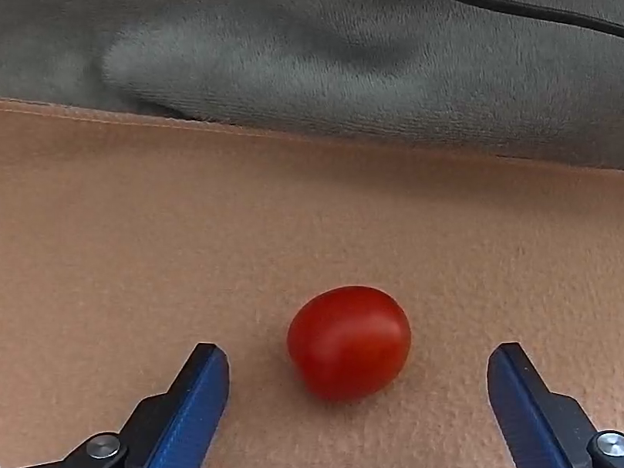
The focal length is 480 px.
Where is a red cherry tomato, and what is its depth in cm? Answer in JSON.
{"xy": [349, 342], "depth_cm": 11.7}
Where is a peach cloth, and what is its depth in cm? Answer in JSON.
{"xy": [59, 255], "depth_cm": 12.9}
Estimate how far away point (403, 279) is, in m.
0.161
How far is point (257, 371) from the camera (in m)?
0.127
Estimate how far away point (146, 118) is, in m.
0.159
